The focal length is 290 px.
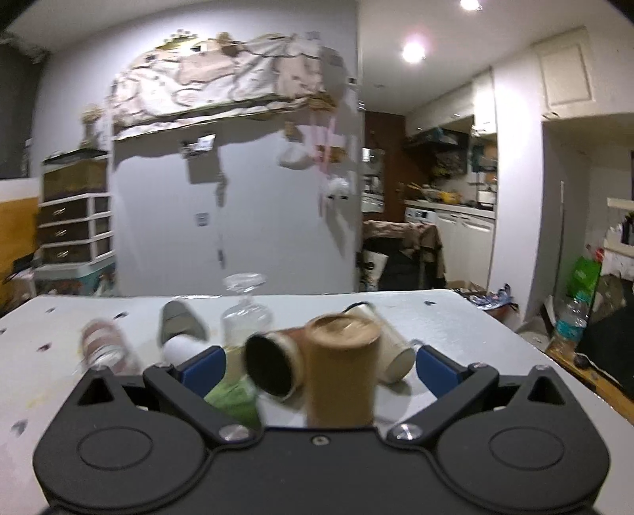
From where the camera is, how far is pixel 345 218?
1226 millimetres

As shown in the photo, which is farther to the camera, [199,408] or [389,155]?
[389,155]

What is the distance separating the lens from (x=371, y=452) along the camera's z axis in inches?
1.98

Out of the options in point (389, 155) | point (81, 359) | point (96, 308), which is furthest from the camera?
point (389, 155)

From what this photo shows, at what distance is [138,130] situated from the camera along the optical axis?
0.953 m

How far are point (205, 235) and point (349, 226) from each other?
618 mm

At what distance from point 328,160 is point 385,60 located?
1191 millimetres

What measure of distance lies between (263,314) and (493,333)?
396 millimetres

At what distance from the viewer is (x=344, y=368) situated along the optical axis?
225mm

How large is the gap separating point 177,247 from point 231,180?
372 millimetres

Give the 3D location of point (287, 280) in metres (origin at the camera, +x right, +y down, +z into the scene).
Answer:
(-0.157, 0.023, 1.251)

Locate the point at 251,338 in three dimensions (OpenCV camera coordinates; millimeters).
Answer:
(-81, 70, 318)

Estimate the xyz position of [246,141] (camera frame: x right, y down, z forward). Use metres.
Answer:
(-0.315, -0.544, 1.080)

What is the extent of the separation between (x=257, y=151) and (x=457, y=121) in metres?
1.907

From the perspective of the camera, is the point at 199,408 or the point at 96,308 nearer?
the point at 199,408

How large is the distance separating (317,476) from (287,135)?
1217mm

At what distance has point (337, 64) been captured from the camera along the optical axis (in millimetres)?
1022

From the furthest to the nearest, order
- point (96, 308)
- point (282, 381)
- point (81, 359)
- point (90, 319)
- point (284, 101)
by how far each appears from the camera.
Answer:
point (284, 101), point (96, 308), point (90, 319), point (81, 359), point (282, 381)

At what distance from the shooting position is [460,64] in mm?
1488

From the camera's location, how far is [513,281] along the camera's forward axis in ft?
4.992

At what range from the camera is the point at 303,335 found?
342 millimetres

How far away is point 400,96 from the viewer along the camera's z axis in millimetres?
2332

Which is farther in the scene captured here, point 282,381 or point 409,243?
point 409,243
